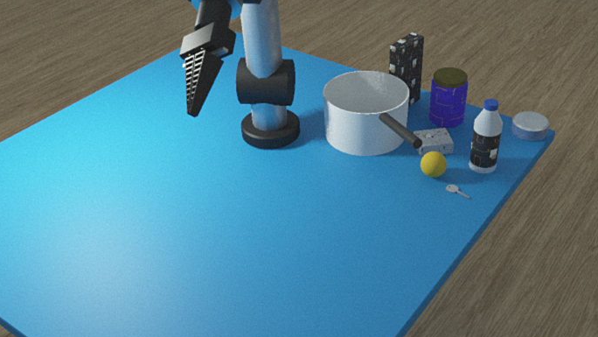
camera depth of the bottle at pixel (486, 138): 1.40 m
depth at the box at pixel (434, 141): 1.52 m
farther from camera (the spot at (316, 101) vs the pot at pixel (366, 126)): the spot at (316, 101)
farther item, the jar at pixel (448, 97) vs the spot at (281, 228): the jar at pixel (448, 97)
depth of the spot at (264, 92): 1.50 m
the spot at (420, 59) z distance from camera: 1.65 m
more remote of the spot at (207, 219) and the spot at (318, 94): the spot at (318, 94)
the spot at (435, 94) camera distance: 1.57 m
